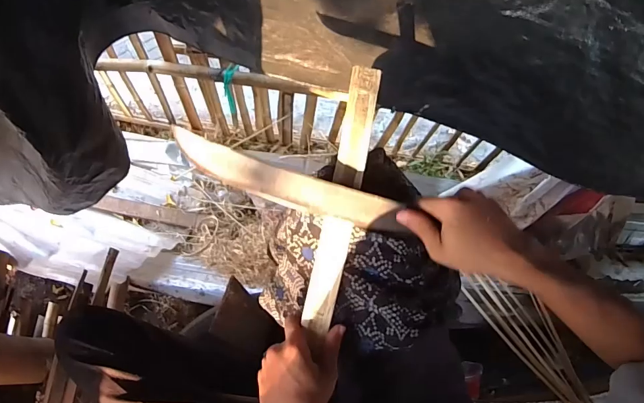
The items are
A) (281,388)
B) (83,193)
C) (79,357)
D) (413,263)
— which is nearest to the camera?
(281,388)

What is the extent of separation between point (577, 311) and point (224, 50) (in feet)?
2.837

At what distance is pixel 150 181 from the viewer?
4.355ft

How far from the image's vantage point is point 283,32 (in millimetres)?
760

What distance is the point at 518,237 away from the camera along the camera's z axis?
35.2cm

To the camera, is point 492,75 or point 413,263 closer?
point 413,263

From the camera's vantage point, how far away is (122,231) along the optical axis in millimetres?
1244

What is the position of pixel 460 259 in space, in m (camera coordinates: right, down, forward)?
(0.130, 0.057, 0.366)

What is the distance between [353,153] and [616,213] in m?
1.331

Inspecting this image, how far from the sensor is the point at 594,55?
0.551 m

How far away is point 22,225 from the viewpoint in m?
1.144

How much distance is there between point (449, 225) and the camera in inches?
14.68

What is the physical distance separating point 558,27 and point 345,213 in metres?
0.480

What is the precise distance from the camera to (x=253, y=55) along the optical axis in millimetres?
846

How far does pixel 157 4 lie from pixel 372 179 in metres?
0.647

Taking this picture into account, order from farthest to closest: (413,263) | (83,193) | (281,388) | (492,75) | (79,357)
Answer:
1. (83,193)
2. (492,75)
3. (79,357)
4. (413,263)
5. (281,388)

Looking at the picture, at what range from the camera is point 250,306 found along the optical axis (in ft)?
2.602

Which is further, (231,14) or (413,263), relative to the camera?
(231,14)

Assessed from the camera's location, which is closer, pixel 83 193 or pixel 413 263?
pixel 413 263

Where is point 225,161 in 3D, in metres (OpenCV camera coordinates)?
(-0.091, -0.037, 0.375)

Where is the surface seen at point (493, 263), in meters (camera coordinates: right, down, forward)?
(0.157, 0.061, 0.347)

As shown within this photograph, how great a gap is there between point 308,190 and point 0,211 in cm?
134.0

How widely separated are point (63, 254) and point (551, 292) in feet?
4.238
